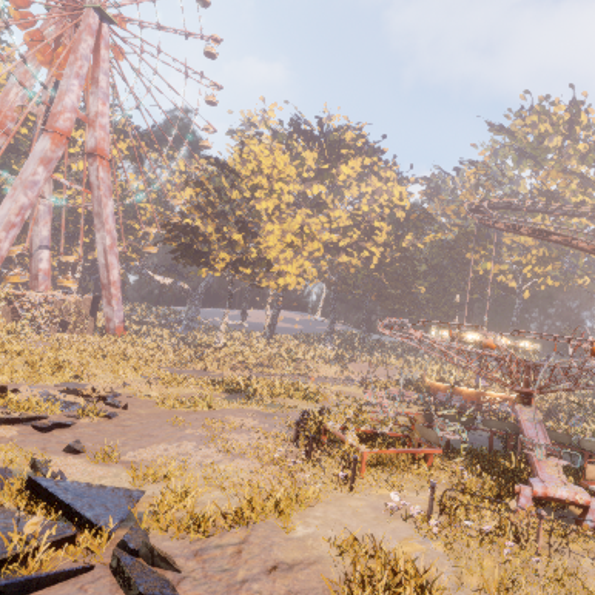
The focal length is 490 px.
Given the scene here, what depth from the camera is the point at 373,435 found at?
16698mm

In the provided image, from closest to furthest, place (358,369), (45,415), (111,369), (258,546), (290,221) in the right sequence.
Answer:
1. (258,546)
2. (45,415)
3. (111,369)
4. (290,221)
5. (358,369)

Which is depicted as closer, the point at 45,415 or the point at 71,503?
the point at 71,503

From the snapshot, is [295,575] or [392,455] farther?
[392,455]

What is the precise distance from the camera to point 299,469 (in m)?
12.1

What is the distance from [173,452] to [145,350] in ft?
101

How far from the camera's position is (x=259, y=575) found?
279 inches

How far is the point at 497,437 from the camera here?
2242 cm

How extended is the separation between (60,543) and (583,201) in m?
68.2

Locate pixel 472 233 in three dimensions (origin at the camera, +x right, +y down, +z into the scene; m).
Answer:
(24.46, -8.87, 65.08)

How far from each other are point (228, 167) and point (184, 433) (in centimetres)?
3096

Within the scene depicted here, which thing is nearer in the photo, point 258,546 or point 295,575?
point 295,575

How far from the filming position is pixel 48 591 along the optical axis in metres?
6.66

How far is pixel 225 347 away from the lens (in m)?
44.7

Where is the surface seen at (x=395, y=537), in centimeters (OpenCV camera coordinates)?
(175, 413, 855)

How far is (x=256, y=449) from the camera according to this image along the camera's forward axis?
1357 centimetres

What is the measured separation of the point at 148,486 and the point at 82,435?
14.5ft

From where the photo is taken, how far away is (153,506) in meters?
9.76

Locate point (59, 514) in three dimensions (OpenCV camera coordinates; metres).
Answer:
(-3.60, 3.34, 8.44)

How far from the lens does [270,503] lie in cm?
885

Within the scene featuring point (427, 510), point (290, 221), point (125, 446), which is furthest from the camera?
point (290, 221)

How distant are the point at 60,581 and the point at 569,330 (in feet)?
232

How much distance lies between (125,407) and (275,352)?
3597cm
